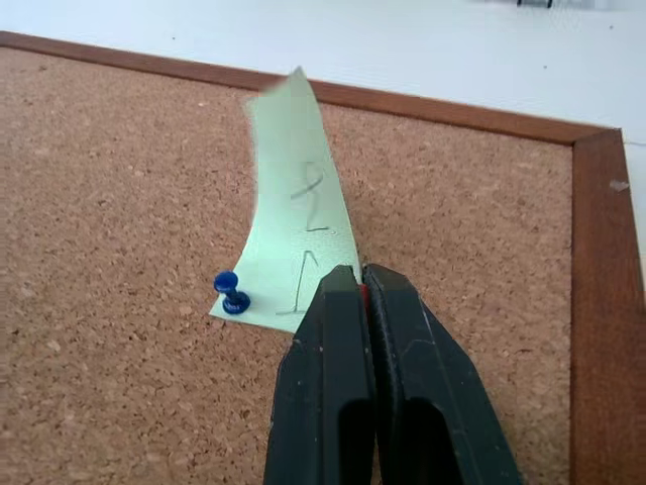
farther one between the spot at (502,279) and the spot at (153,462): spot at (502,279)
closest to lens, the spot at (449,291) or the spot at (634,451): spot at (634,451)
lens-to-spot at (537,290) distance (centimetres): 11
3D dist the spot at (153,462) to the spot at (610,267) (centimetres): 13
